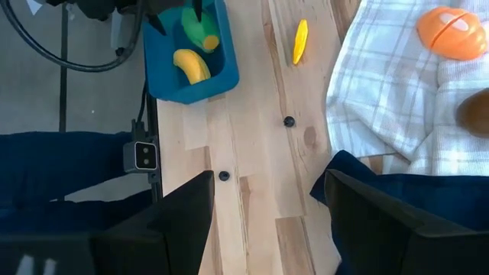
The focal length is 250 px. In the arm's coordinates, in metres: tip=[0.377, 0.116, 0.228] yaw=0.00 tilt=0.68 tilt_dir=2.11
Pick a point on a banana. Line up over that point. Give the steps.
Banana: at (189, 61)
Going straight down, the gripper lands at: (325, 186)
Offset right in the picture ≈ -0.189 m
Offset up in the picture ≈ 0.189 m
Picture right, in the arm's axes = (cos(yaw), sin(yaw)) = (cos(0.00), sin(0.00)) = (1.000, 0.000)
Picture up, in the arm's axes = (-sin(yaw), cos(yaw)) = (0.000, 1.000)
Move = offset right × picture right + offset up × picture up = -0.189 × (1.000, 0.000) + 0.189 × (0.000, 1.000) = (-0.189, 0.189) m
Target = tip + move = (0.377, 0.116) + (-0.189, 0.189) = (0.188, 0.305) m
Distance to move = √((-0.189)² + 0.189²) = 0.267 m
Lined up already (within 0.02 m)? 0.267 ≥ 0.02, so no
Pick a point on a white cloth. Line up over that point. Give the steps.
White cloth: at (399, 88)
Going straight down, the gripper lands at: (325, 186)
Offset right in the picture ≈ 0.096 m
Offset up in the picture ≈ 0.119 m
Picture right, in the arm's axes = (cos(yaw), sin(yaw)) = (cos(0.00), sin(0.00)) = (1.000, 0.000)
Picture up, in the arm's axes = (-sin(yaw), cos(yaw)) = (0.000, 1.000)
Move = offset right × picture right + offset up × picture up = 0.096 × (1.000, 0.000) + 0.119 × (0.000, 1.000) = (0.096, 0.119) m
Target = tip + move = (0.377, 0.116) + (0.096, 0.119) = (0.473, 0.235) m
Distance to move = √(0.096² + 0.119²) = 0.153 m
Lined up already (within 0.02 m)? 0.153 ≥ 0.02, so no
